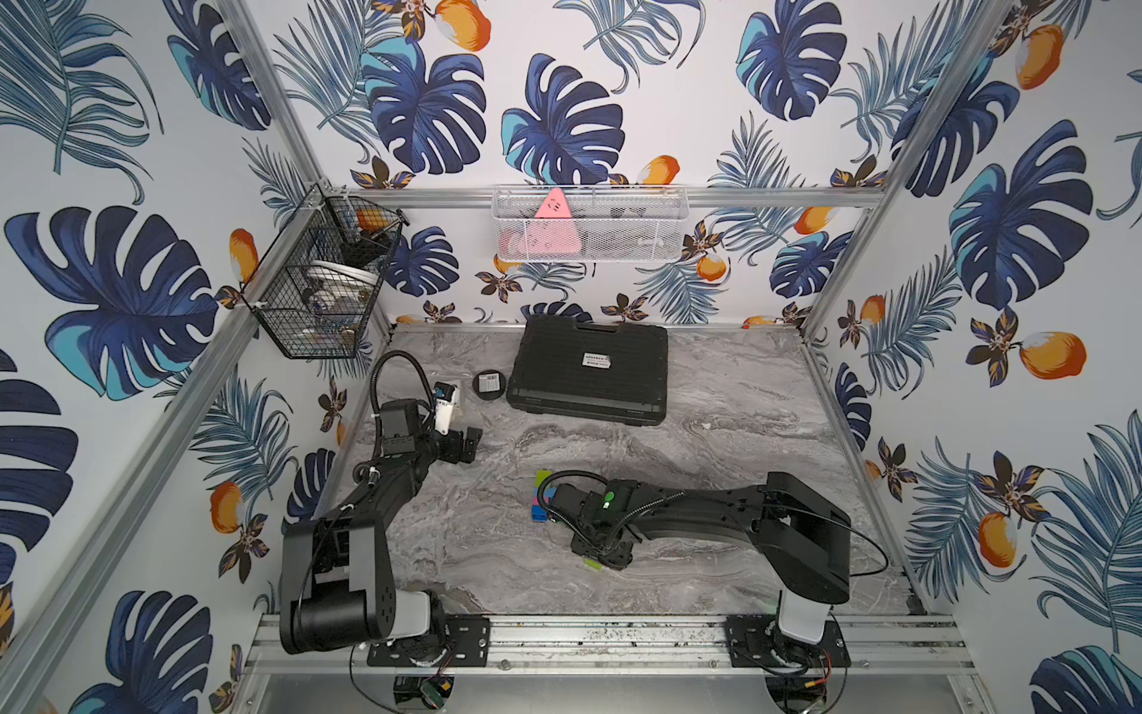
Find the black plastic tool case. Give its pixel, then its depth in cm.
(562, 365), 106.4 cm
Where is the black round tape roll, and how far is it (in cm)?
(489, 385), 108.9 cm
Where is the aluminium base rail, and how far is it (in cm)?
(520, 646), 76.9 cm
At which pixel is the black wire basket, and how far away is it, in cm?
(319, 297), 84.4 cm
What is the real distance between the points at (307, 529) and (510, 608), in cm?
46.2
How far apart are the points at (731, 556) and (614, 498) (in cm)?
38.6
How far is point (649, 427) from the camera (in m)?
1.026
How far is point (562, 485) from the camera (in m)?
0.687
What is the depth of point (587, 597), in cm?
81.3
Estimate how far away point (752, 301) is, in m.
1.223
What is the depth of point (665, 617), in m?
0.793
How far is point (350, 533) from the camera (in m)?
0.454
